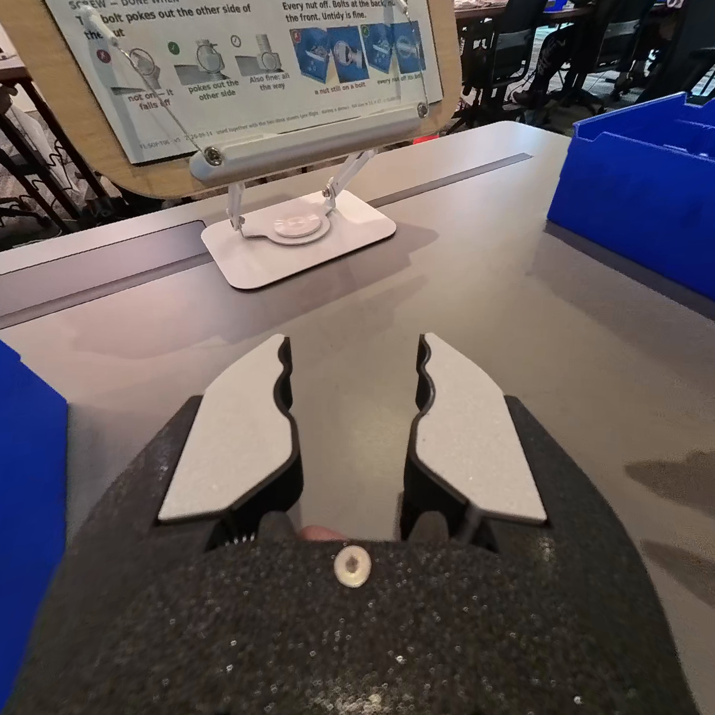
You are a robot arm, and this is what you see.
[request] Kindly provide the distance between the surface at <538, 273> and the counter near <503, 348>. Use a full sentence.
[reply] Measured in 3D, the distance from the surface at <538, 273> to the counter near <503, 348> is 0.125 m.
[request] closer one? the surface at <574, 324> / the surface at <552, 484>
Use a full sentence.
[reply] For the surface at <574, 324> versus the surface at <552, 484>, closer to the camera is the surface at <552, 484>.
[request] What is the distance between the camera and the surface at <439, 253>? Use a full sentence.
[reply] The camera sees the surface at <439, 253> at a depth of 0.359 m.
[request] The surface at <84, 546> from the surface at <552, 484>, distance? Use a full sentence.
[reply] The direct distance between the surface at <84, 546> and the surface at <552, 484> works out to 0.094 m.
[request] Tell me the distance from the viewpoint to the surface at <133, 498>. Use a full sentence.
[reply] The surface at <133, 498> lies at roughly 0.063 m from the camera.
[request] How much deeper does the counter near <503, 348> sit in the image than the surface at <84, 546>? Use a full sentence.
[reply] Subtracting the depth of the surface at <84, 546> from that of the counter near <503, 348> gives 0.210 m.
